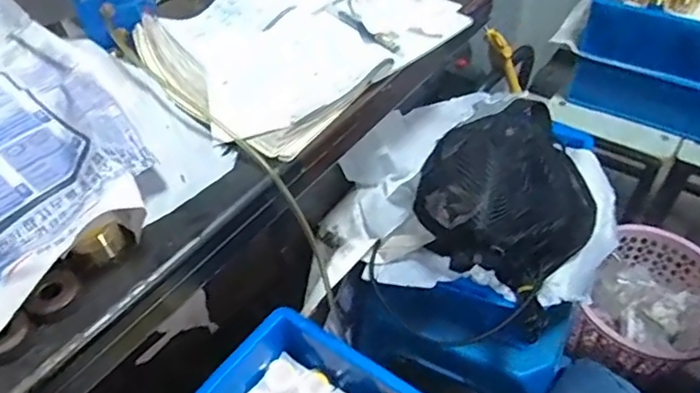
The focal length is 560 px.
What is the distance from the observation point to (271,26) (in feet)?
2.17

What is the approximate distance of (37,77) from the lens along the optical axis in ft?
1.94

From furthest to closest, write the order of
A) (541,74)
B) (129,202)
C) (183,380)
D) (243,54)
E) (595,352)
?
(541,74) > (595,352) > (183,380) > (243,54) > (129,202)

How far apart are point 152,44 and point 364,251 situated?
1.111 feet

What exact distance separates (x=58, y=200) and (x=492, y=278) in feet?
1.57

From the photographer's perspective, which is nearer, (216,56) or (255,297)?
(216,56)

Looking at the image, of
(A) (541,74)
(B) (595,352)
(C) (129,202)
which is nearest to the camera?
(C) (129,202)

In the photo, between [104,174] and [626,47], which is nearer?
[104,174]

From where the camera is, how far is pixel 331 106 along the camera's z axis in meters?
0.58

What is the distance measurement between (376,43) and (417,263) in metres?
0.27

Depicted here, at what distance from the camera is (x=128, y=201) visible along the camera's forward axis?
43.7cm

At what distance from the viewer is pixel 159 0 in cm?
77.0

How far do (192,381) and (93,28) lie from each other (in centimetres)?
50.6

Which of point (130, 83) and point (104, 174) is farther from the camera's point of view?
point (130, 83)

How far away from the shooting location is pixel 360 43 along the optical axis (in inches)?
25.85

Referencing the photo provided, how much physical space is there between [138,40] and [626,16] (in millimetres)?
785

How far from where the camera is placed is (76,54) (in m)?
0.59

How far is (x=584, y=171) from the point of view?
78.4cm

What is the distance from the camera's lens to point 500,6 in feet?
4.75

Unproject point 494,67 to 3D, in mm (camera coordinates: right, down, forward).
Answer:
(291, -258, 1126)

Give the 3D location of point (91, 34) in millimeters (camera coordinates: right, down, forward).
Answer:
(-280, -176, 622)

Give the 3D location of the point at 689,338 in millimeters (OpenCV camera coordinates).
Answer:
(658, 275, 1073)

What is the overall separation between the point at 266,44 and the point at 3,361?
0.40 metres
